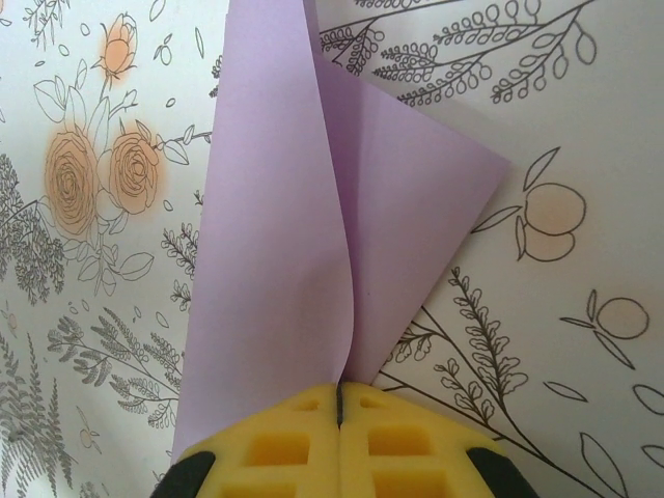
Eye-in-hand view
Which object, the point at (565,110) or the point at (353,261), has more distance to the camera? the point at (353,261)
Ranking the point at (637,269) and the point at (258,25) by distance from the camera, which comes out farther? the point at (258,25)
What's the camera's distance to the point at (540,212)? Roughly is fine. approx. 0.07 m
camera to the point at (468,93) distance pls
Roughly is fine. approx. 0.07 m
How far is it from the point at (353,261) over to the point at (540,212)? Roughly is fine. approx. 0.04 m
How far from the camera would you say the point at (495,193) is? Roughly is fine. approx. 0.07 m
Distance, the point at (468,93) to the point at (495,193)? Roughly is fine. approx. 0.02 m
